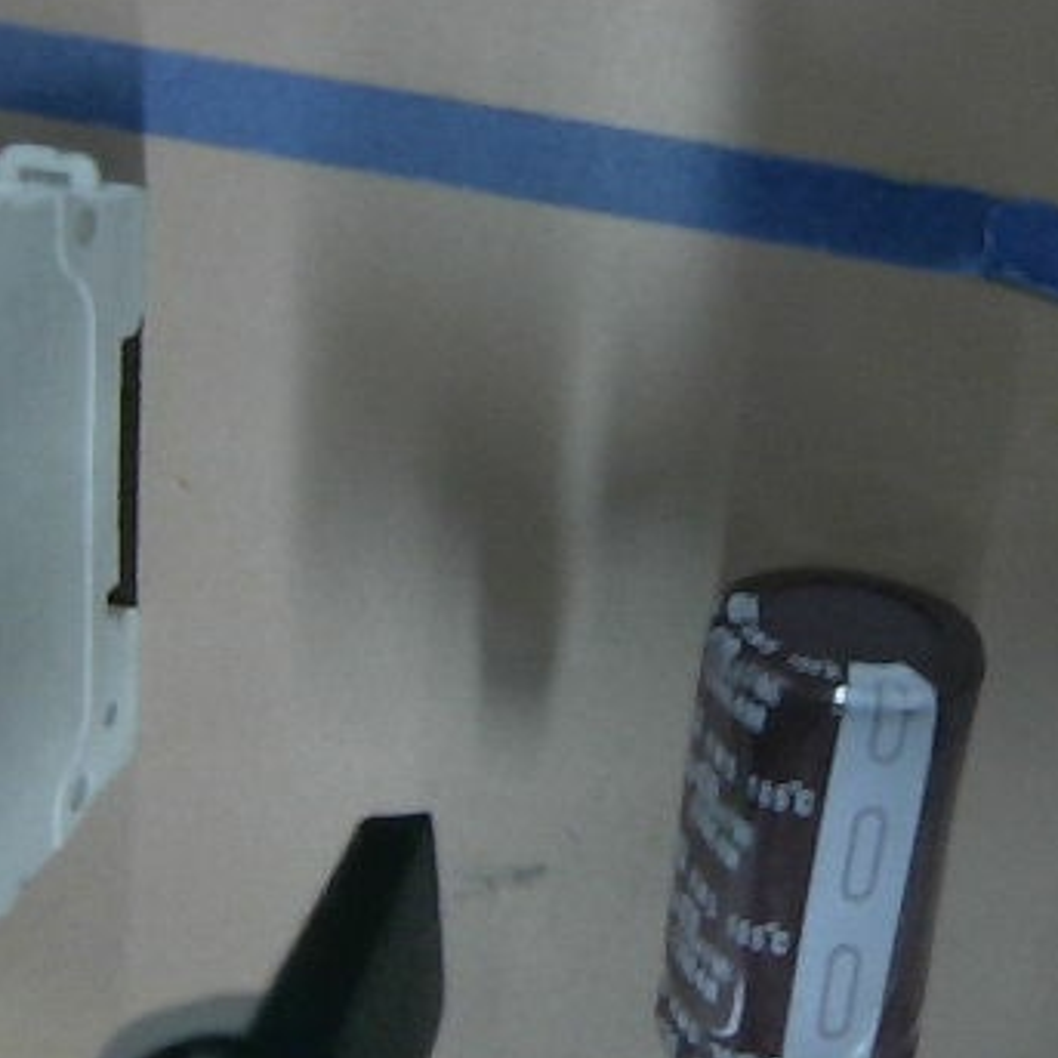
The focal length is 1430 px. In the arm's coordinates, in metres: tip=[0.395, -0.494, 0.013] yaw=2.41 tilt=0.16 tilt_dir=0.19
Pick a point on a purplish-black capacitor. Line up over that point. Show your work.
Purplish-black capacitor: pixel (840, 680)
Where the gripper would land: (852, 844)
Gap right in the image ≈ -0.001 m
Gap up in the image ≈ 0.027 m
Image right, in the arm's axes = (cos(yaw), sin(yaw)) = (cos(2.41), sin(2.41)) = (-0.744, 0.668)
Image up, in the arm's axes = (-sin(yaw), cos(yaw)) = (-0.668, -0.744)
Move = gap right · image right + gap up · image up = -0.001 · (-0.744, 0.668) + 0.027 · (-0.668, -0.744) = (-0.017, -0.021) m
Goal = tip + move = (0.395, -0.494) + (-0.017, -0.021) = (0.378, -0.515) m
Length of the move = √((-0.017)² + (-0.021)²) = 0.027 m
Lined up before the move (within 0.02 m)? 0.027 ≥ 0.02, so no
